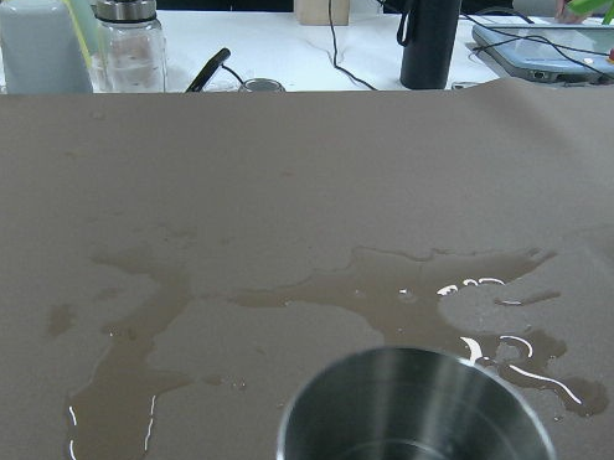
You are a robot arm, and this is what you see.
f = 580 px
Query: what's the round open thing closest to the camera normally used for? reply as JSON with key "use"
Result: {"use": "holding liquids, e.g. for drinking"}
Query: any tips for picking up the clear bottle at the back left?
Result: Grip the body gently, don't squeeze hard
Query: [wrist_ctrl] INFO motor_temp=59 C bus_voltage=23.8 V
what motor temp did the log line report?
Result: The log reported a motor temp of 59 C.
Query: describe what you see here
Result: A metal cup stands in the foreground on a brownish-grey surface with wet patches, with a clear bottle, a black cylinder, cables and other items on a white surface behind.
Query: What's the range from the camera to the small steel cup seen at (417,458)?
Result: 13.4 cm.
